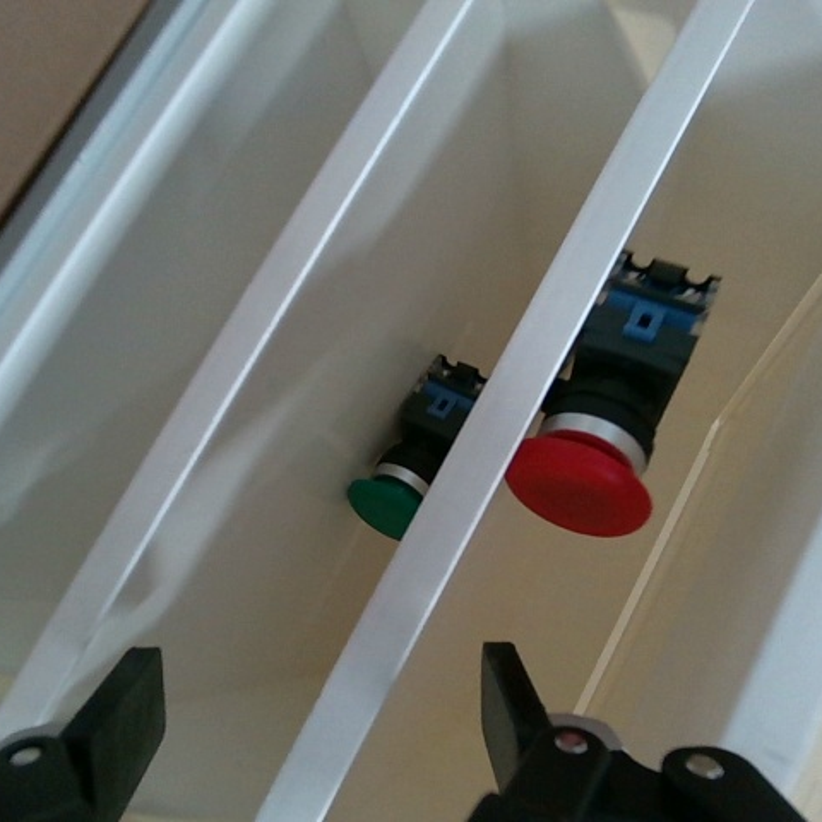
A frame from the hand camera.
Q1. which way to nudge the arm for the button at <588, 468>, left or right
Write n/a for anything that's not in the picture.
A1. right

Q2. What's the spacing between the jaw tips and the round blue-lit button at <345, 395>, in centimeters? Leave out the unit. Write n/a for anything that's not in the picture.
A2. n/a

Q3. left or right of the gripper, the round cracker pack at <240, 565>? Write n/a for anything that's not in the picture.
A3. n/a

